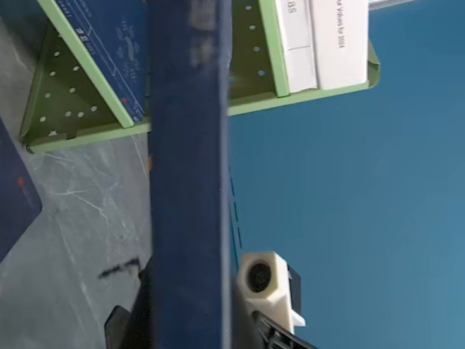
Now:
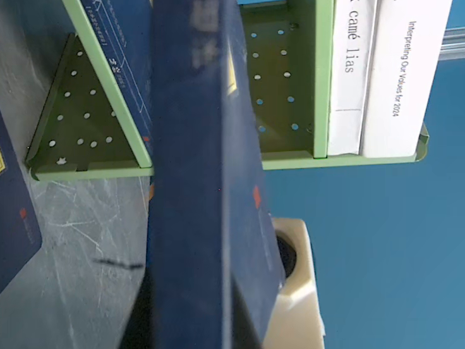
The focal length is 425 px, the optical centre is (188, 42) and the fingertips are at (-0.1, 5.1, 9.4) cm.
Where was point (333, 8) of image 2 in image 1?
out of view
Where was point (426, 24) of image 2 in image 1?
out of view
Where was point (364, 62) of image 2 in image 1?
[303, 1]
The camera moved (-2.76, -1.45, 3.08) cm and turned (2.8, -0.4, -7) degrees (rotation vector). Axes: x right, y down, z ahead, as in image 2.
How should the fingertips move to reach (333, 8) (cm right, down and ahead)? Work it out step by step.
In image 1: out of view, so can't triangulate
Depth by eye ≈ 25.4 cm
Right of the camera = (x − centre x) × depth ÷ focal length = (333 − 188) × 25.4 ÷ 425 = 8.7 cm
Down from the camera = (y − centre y) × depth ÷ focal length = (8 − 42) × 25.4 ÷ 425 = -2.0 cm
Offset = (right, down, depth) − fingertips = (8.7, -2.0, 25.4) − (-0.1, 5.1, 9.4) = (8.8, -7.1, 16.0) cm
Is that point where the fingertips would close? no
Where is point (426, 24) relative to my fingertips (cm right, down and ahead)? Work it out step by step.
In image 1: out of view, so can't triangulate
Depth by eye ≈ 25.7 cm
Right of the camera = (x − centre x) × depth ÷ focal length = (426 − 188) × 25.7 ÷ 425 = 14.4 cm
Down from the camera = (y − centre y) × depth ÷ focal length = (24 − 42) × 25.7 ÷ 425 = -1.1 cm
Offset = (right, down, depth) − fingertips = (14.4, -1.1, 25.7) − (-0.1, 5.1, 9.4) = (14.5, -6.2, 16.3) cm
Is that point where the fingertips would close? no
